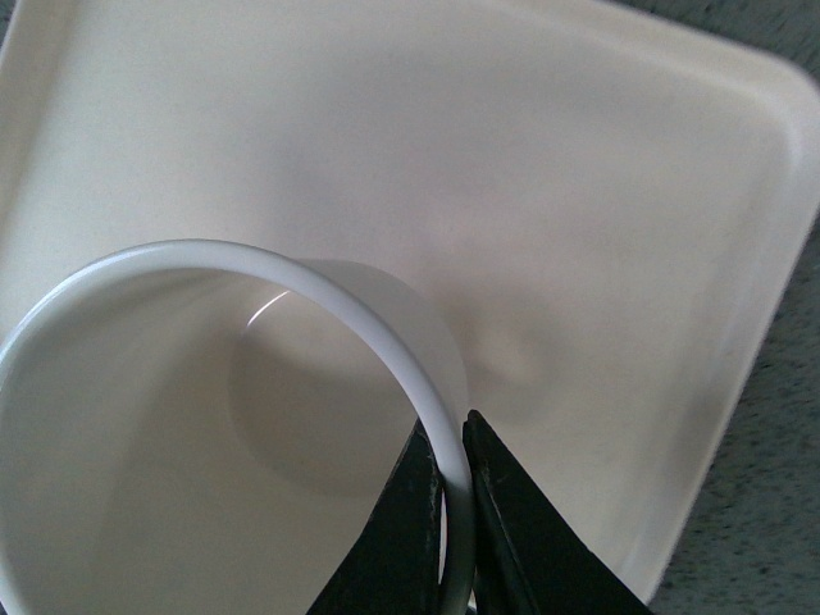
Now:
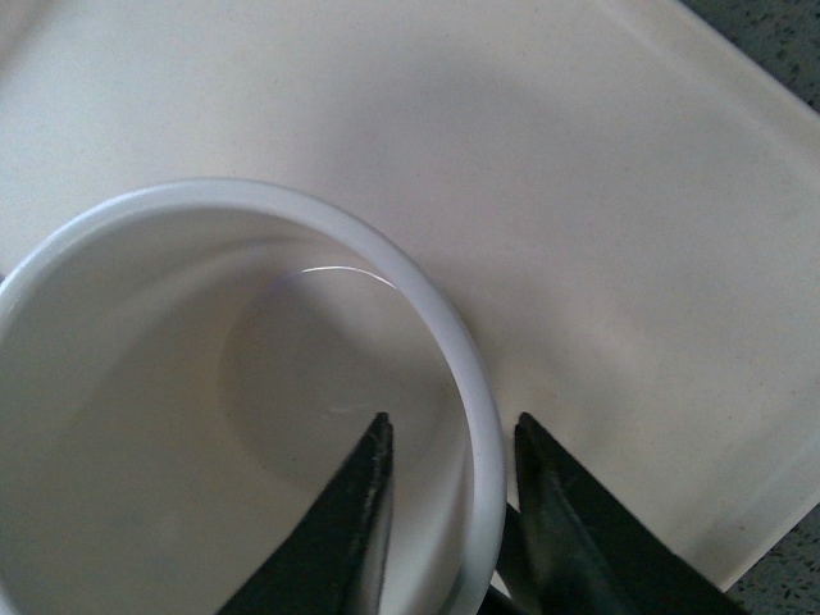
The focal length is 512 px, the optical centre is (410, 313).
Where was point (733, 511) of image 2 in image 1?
[720, 344]
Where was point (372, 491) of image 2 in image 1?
on the gripper
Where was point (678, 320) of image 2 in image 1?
[618, 213]
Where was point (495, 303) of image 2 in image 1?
[471, 255]
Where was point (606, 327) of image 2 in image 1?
[565, 240]
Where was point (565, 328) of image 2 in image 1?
[534, 253]
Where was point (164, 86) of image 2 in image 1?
[144, 187]
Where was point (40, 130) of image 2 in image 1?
[56, 260]
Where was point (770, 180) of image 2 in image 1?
[644, 78]
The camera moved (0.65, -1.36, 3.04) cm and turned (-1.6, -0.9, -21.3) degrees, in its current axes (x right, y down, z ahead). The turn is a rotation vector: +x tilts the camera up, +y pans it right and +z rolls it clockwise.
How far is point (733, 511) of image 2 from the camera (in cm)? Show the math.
Match in image 1: (720, 344)
Lens distortion: small
With the camera's turn undone = (720, 344) rotated by (1.6, 0.9, 21.3) degrees = (699, 443)
Parallax in y = 443 - 511 = -68 px
Pixels from centre = 443 - 313 = 130 px
Depth = (focal length * move down - pixels from centre * move ahead) / parallax = (512 * (-1.36) - 130 * 3.04) / (-68) = (-696.32 - 395.2) / (-68) = -1091.52 / (-68) = 16.1 cm
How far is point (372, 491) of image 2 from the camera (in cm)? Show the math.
Match in image 1: it moves with the camera, so can't triangulate
Depth by eye: about 7.7 cm
